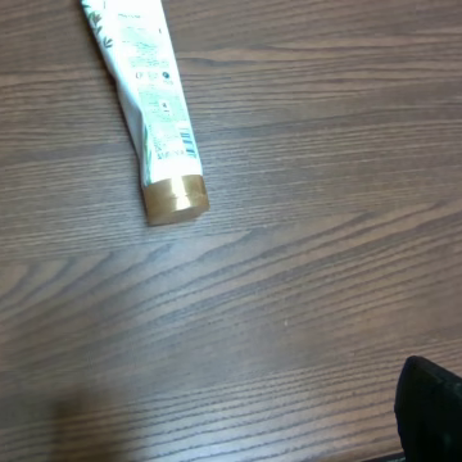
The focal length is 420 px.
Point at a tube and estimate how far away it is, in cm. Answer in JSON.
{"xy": [127, 21], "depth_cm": 33.1}
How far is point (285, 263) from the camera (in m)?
0.36
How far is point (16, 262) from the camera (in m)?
0.33
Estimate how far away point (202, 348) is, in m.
0.34
